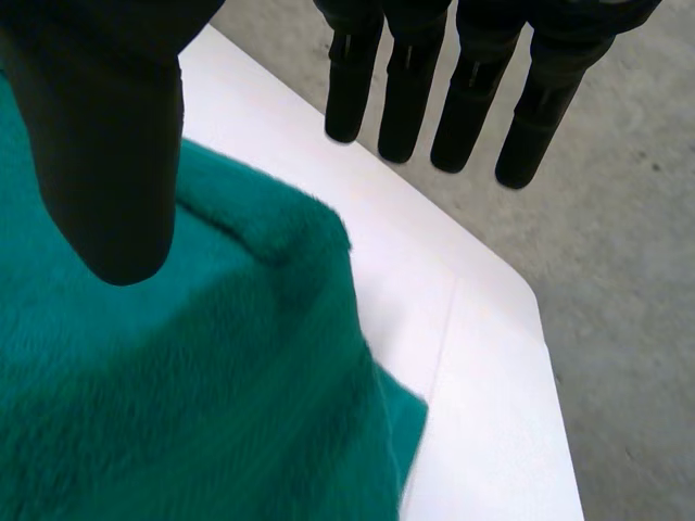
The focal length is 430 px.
Between the spot at pixel [488, 325] and the spot at pixel [494, 217], the nearer to the camera turns out to be the spot at pixel [488, 325].
The camera's distance to the spot at pixel [542, 172] comes out to 22.3 in.
In camera coordinates, the spot at pixel [419, 210] has a depth of 21.8 in.
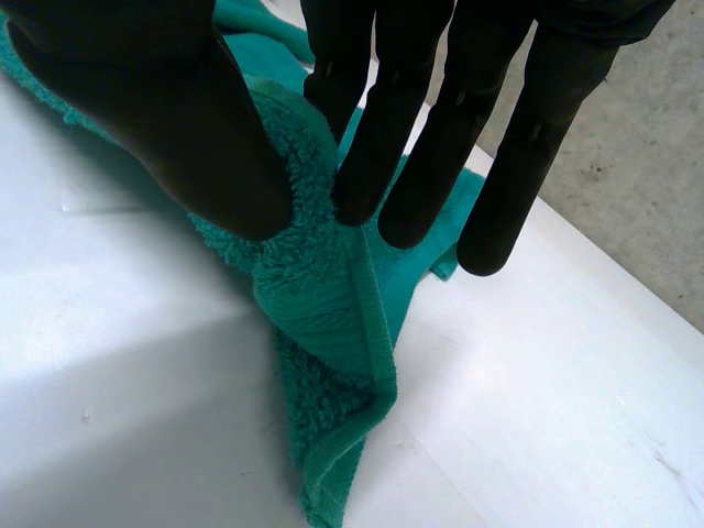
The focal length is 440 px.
Between the spot at pixel [122, 440] and the spot at pixel [593, 439], the nearer to the camera turns out to be the spot at pixel [122, 440].
The camera's distance to the spot at pixel [362, 188] comes out to 4.8 in.
In camera coordinates, the spot at pixel [50, 399] has a depth of 4.8 in.
